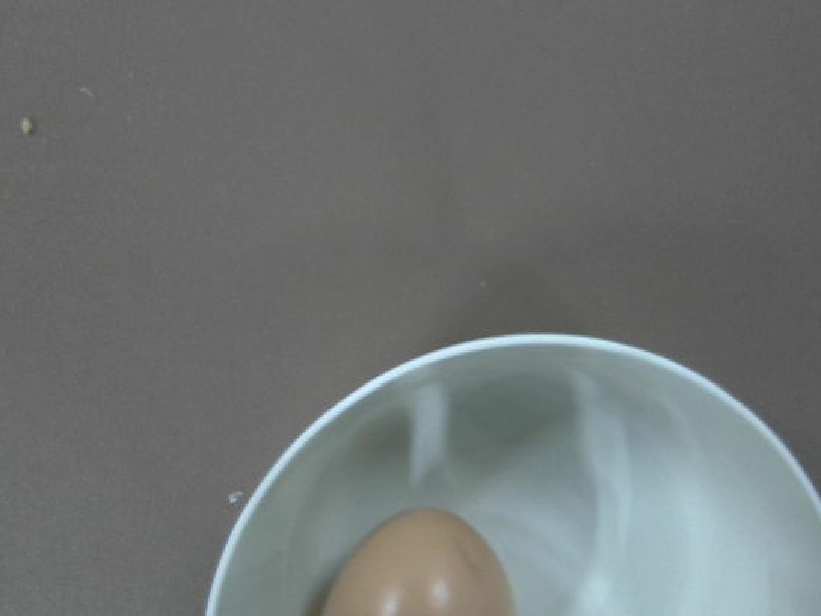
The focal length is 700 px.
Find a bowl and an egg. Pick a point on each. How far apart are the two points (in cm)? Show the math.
Bowl: pixel (720, 497), depth ≈ 15.7 cm
Egg: pixel (420, 572), depth ≈ 15.1 cm
Offset in the image plane ≈ 6.8 cm
Depth offset = 15.7 - 15.1 = 0.6 cm
Distance = √(offset in the image plane² + depth offset²) = √(6.8² + 0.6²) = 6.8 cm
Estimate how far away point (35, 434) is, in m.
0.170
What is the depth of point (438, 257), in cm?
17.5
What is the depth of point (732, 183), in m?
0.178
